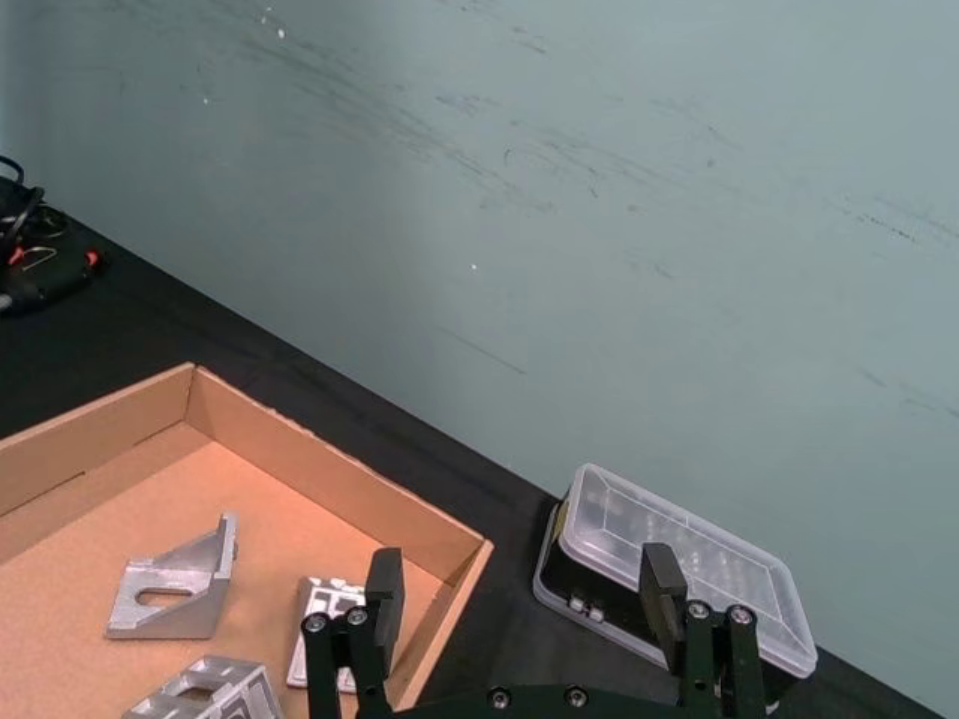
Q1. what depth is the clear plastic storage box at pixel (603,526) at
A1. About 342 millimeters

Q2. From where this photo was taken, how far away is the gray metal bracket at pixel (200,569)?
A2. About 258 millimeters

